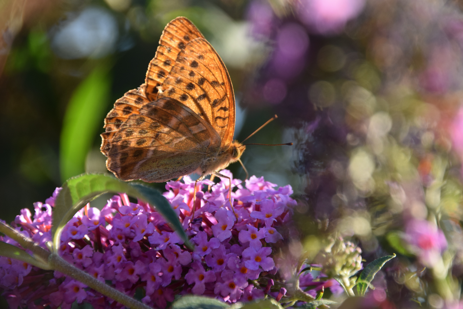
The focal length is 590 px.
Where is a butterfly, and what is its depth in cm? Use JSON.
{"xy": [175, 114], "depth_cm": 19.7}
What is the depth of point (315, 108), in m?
0.16
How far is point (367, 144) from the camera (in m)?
0.15
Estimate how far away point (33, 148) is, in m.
0.27
